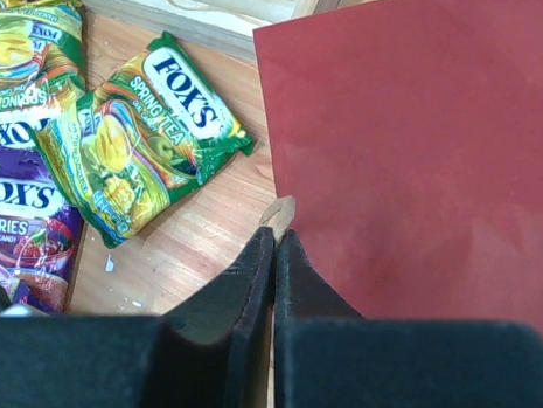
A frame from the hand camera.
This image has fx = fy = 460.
Find the distance between the spot at pixel (537, 398) and the camera. I need it in mm.
Somewhere near 30 mm.
I'm checking: the spot at pixel (278, 19) further than 220 mm from the camera? Write 1 for yes and 0 for no.
1
Find the depth of the spot at pixel (1, 115). I need it in mm.
Approximately 418 mm.
